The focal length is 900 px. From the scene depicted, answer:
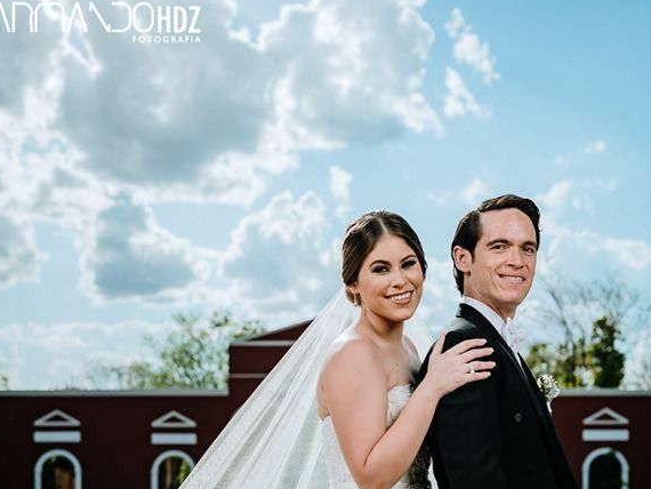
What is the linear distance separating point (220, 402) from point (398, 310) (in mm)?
19253

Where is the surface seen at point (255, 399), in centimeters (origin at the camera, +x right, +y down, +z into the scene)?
(-32, 70, 408)

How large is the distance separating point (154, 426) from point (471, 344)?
1991cm

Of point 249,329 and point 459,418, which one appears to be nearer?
point 459,418

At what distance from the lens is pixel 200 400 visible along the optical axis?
2192 centimetres

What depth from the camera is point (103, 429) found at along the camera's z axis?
21788mm

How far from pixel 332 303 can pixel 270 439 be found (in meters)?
0.67

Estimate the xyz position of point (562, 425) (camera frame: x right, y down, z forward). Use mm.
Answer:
(5615, 4290, 21176)

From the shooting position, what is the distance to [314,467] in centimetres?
393

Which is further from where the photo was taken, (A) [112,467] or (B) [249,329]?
(B) [249,329]

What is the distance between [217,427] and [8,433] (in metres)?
5.03

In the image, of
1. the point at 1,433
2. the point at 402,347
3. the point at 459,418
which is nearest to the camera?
the point at 459,418

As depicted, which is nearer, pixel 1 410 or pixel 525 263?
pixel 525 263

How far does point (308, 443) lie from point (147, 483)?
18.8 m

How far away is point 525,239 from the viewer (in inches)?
120

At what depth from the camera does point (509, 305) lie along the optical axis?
3.05 meters

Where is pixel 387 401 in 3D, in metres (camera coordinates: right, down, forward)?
(0.21, 0.54, 3.06)

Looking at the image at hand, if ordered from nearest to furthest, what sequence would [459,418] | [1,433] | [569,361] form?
1. [459,418]
2. [1,433]
3. [569,361]

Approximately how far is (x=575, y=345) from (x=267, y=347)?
13596mm

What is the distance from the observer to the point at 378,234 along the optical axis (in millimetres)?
3226

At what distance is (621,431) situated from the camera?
2116 cm

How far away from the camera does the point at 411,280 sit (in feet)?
10.5

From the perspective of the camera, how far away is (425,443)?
3.20 m
